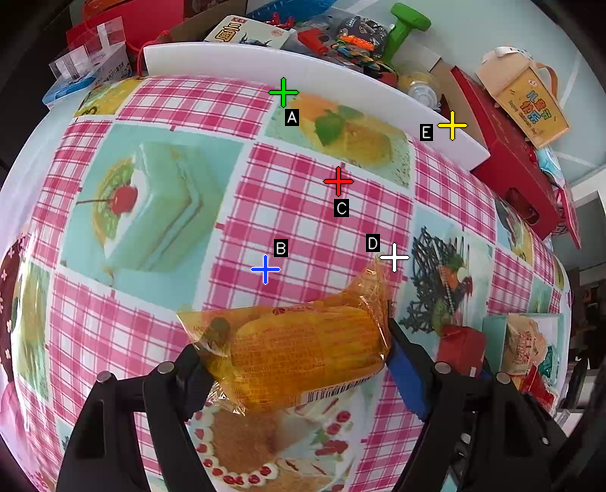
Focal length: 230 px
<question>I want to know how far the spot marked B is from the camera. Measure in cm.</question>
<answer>The depth of the spot marked B is 13.4 cm.</answer>
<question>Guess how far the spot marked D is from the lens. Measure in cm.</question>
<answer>The spot marked D appears at a camera distance of 15.4 cm.</answer>
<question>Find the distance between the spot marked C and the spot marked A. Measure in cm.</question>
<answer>Straight-line distance, the spot marked C to the spot marked A: 9.1 cm.</answer>
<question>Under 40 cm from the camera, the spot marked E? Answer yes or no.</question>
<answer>yes</answer>
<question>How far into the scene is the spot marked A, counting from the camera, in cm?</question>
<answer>From the lens, the spot marked A is about 15.2 cm away.</answer>
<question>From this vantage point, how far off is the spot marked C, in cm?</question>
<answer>The spot marked C appears at a camera distance of 14.9 cm.</answer>
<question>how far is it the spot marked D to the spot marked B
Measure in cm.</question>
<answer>The distance from the spot marked D to the spot marked B is 8.8 cm.</answer>
